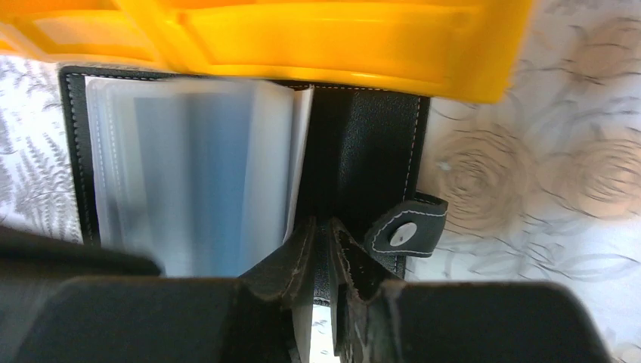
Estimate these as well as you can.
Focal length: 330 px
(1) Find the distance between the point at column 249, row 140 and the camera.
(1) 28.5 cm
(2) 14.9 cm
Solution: (2)
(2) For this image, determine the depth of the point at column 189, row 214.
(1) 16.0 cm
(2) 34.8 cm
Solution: (1)
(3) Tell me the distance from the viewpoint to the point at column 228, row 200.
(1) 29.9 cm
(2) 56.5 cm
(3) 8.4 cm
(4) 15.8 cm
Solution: (4)
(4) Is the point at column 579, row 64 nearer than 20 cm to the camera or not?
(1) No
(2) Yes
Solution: (2)
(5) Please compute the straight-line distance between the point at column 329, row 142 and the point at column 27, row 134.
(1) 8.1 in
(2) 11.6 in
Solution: (2)
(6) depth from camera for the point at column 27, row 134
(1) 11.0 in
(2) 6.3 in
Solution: (1)
